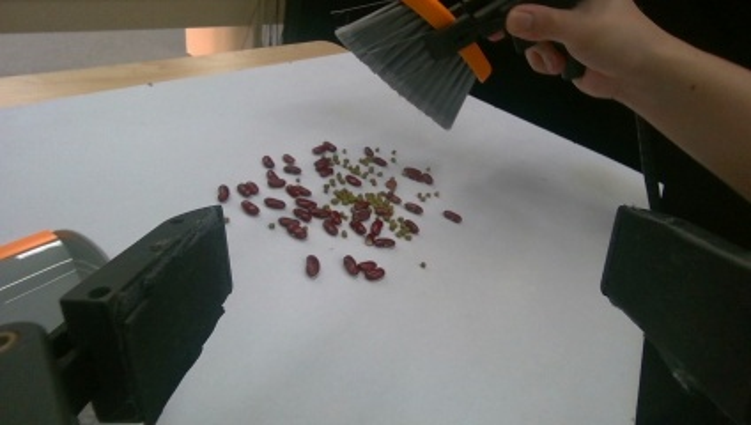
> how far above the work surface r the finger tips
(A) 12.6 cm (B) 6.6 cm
A
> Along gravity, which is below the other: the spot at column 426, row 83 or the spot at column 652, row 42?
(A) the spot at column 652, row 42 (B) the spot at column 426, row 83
B
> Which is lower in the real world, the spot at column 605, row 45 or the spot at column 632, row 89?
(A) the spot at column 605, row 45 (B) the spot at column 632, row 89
B
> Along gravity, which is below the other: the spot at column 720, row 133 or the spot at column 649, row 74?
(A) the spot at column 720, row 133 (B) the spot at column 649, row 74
A
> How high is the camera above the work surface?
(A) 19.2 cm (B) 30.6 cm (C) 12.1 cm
A
